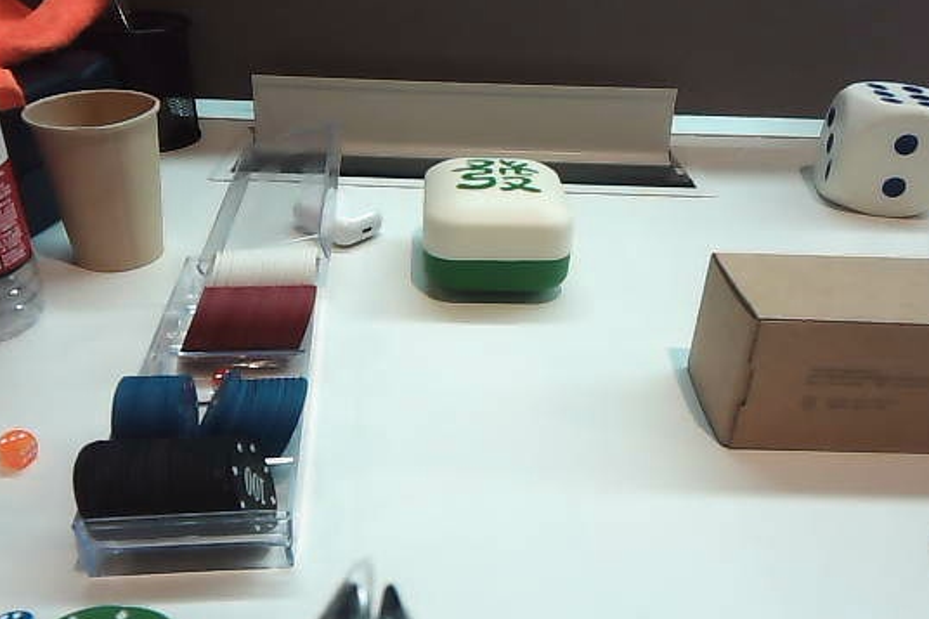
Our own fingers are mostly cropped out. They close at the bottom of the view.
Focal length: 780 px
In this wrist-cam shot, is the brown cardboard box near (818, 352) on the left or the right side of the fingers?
right
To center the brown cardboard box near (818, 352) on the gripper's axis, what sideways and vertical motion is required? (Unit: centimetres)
16.4 cm right, then 9.9 cm down
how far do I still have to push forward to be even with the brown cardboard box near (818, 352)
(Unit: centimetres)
21.6 cm
